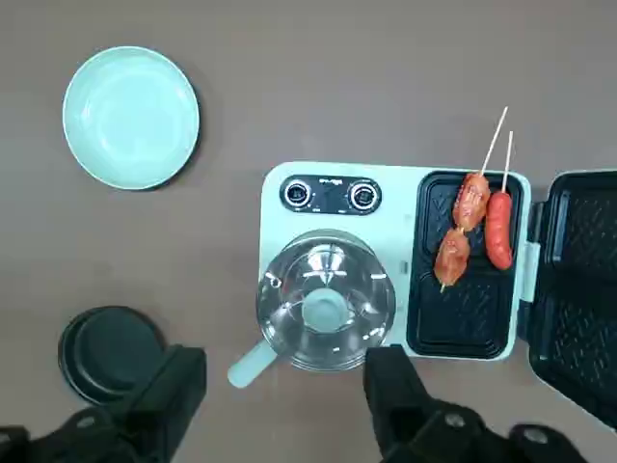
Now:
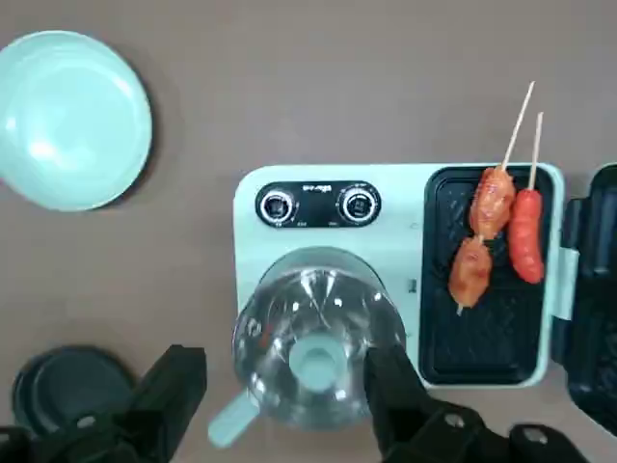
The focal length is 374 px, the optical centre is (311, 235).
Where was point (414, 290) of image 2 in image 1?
[405, 272]
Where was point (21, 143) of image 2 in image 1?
[91, 132]
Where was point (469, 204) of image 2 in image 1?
[453, 201]
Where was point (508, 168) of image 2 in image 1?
[485, 174]
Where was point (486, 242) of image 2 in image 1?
[466, 233]
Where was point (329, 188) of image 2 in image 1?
[340, 182]
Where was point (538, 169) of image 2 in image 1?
[509, 176]
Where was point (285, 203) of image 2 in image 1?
[304, 191]
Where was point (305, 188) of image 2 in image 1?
[321, 181]
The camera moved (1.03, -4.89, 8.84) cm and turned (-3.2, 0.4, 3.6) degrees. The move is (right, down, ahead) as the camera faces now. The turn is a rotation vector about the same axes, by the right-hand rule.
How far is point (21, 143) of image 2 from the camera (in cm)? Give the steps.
Match in image 1: (91, 132)
Lens distortion: small
Corrected for the turn = (91, 132) rotated by (3.2, -0.4, -3.6) degrees = (77, 123)
Parallax in x = 77 - 21 = 56 px
Pixels from centre = 77 - 311 = -234 px
Depth = (focal length * move right - pixels from centre * move ahead) / parallax = (374 * 1.03 - (-234) * 8.84) / 56 = (385.22 - (-2068.56)) / 56 = 2453.78 / 56 = 43.8 cm
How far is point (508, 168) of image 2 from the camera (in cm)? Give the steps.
Match in image 1: (485, 174)
Lens distortion: small
Corrected for the turn = (485, 174) rotated by (3.2, -0.4, -3.6) degrees = (479, 142)
Parallax in x = 479 - 508 = -29 px
Pixels from centre = 479 - 311 = 168 px
Depth = (focal length * move right - pixels from centre * move ahead) / parallax = (374 * 1.03 - 168 * 8.84) / (-29) = (385.22 - 1485.12) / (-29) = -1099.9 / (-29) = 37.9 cm
